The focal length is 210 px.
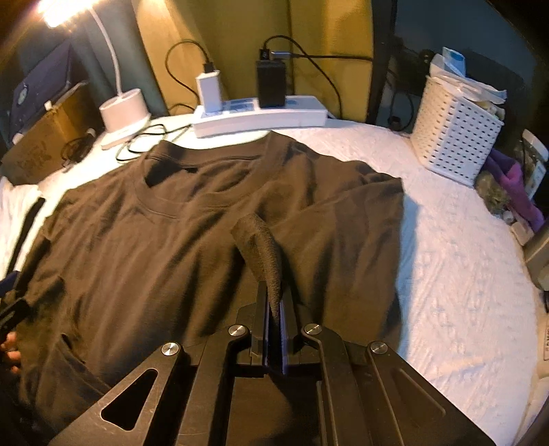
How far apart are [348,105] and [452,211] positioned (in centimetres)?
20.7

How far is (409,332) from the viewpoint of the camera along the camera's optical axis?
115 mm

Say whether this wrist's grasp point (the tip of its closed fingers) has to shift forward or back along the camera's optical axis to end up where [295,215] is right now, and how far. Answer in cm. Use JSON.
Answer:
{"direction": "forward", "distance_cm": 3.4}

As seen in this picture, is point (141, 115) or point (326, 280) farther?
point (141, 115)

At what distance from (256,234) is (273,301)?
0.05 meters

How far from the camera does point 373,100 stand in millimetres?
240

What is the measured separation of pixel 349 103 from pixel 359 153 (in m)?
0.10

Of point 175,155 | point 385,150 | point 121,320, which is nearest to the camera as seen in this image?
point 121,320

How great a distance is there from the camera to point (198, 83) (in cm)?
21.6

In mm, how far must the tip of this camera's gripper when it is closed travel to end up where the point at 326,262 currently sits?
39

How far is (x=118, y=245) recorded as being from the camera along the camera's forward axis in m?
0.16

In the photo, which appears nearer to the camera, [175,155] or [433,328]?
[433,328]

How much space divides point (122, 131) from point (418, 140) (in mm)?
487

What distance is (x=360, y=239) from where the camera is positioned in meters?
0.14

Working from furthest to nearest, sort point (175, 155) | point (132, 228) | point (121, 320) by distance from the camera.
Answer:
point (175, 155)
point (132, 228)
point (121, 320)

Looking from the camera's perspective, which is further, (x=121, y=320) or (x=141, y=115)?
(x=141, y=115)

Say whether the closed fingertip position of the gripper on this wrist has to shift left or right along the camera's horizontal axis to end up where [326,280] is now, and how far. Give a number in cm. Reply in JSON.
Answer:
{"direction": "right", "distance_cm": 3.3}

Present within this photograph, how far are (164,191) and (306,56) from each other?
241 millimetres

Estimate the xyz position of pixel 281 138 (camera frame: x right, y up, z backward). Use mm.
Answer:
(11, 101, -208)

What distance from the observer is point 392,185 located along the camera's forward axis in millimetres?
158

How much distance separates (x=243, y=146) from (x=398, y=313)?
0.714 ft

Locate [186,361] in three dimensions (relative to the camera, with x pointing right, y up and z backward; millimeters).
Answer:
(-30, -45, -61)

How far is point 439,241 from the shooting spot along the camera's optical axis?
6.07 inches

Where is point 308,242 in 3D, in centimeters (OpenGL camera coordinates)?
(2.5, -0.5, -14.3)

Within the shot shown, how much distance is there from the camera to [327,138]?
0.808ft

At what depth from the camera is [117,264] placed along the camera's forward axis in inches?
5.82

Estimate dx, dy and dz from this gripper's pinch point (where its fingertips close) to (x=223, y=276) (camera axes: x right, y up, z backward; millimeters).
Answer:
(-32, 10, -5)
